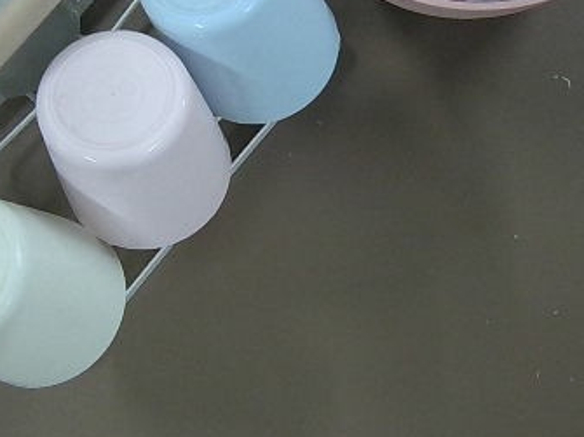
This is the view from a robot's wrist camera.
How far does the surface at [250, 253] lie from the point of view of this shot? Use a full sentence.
The camera sees the surface at [250, 253] at a depth of 45cm.
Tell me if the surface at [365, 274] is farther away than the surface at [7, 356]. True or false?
True
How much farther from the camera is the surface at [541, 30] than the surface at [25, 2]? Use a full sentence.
The additional distance from the camera to the surface at [541, 30], beyond the surface at [25, 2], is 16cm.
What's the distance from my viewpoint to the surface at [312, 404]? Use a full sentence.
The surface at [312, 404] appears at a camera distance of 44cm.
